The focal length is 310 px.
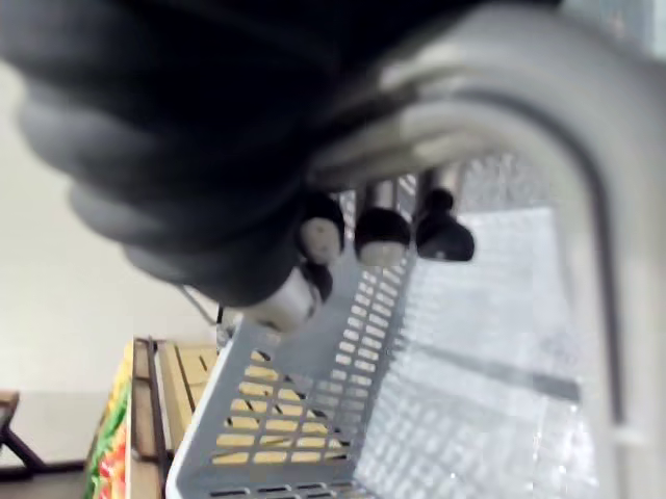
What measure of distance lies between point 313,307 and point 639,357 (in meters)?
0.075

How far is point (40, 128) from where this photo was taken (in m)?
0.047

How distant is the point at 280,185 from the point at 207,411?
0.186m

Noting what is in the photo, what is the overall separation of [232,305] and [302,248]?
2.7 cm

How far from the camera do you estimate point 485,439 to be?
235 millimetres

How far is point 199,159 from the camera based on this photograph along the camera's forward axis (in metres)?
0.051

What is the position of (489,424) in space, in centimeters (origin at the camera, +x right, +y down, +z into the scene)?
(12.4, 12.3, 23.6)

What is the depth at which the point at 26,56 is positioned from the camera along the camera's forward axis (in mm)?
40

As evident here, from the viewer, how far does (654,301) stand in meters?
0.041

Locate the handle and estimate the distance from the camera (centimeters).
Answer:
(553, 157), 4.7 centimeters

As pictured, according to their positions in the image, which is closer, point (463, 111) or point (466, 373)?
point (463, 111)

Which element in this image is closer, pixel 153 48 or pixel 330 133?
pixel 153 48

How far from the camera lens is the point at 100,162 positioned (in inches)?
1.90

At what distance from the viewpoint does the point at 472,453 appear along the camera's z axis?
0.780 feet

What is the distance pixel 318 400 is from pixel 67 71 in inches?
10.57

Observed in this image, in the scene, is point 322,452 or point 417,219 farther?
point 322,452

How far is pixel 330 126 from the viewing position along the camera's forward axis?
0.067 m

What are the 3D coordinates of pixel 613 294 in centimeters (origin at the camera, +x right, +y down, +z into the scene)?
(4.1, 0.5, 4.4)
